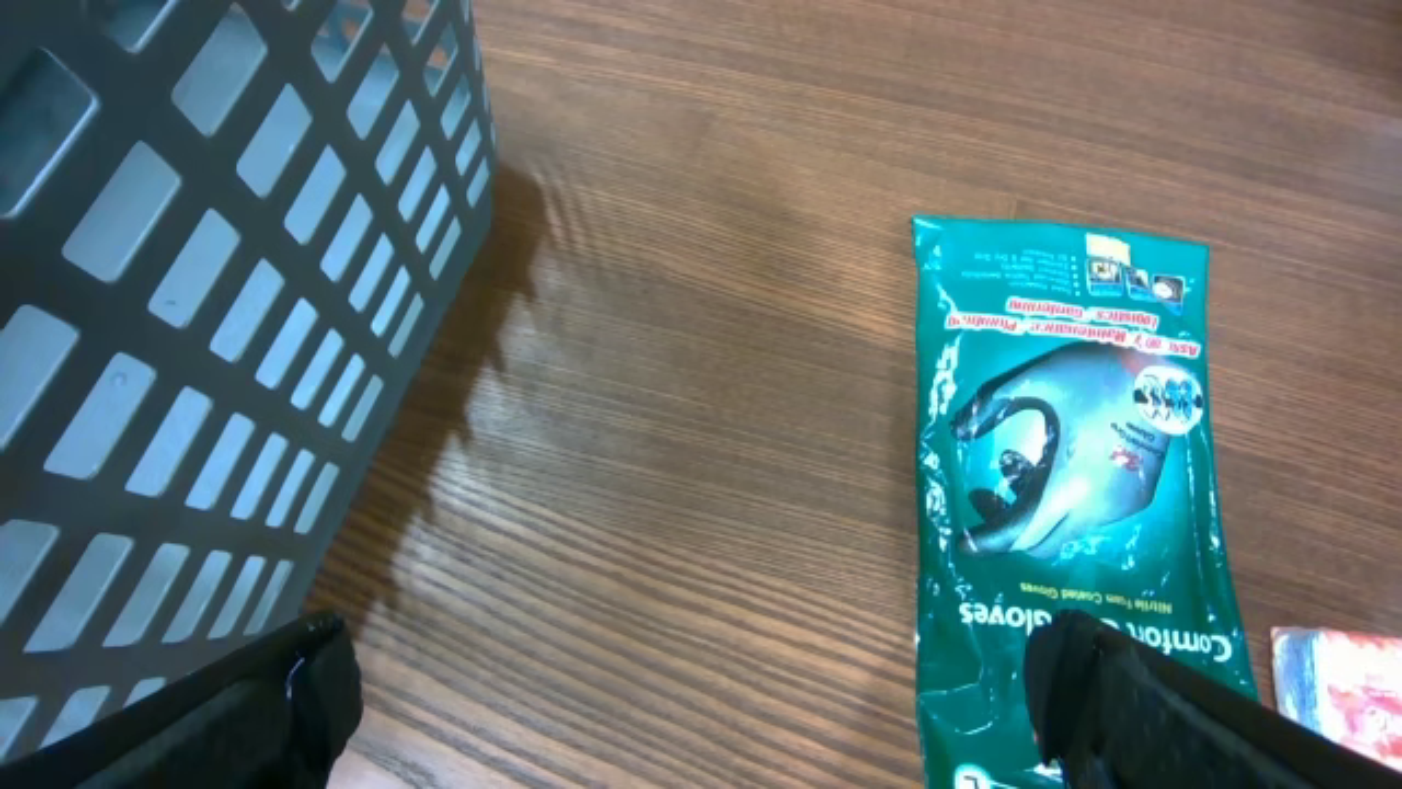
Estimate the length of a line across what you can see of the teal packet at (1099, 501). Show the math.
Physical size ≈ 12.5 cm
Endpoints: (921, 503), (1217, 500)
Apparent size = √((1217 - 921)² + (503 - 500)²) = 296 px
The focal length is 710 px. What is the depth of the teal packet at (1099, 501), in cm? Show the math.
Depth = focal length · physical size / apparent size = 710 · 12.5 / 296 = 30.0 cm
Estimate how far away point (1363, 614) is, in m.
0.297
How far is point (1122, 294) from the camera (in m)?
0.323
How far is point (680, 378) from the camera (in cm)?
32.8
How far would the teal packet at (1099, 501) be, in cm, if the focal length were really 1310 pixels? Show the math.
Depth = focal length · physical size / apparent size = 1310 · 12.5 / 296 = 55.3 cm
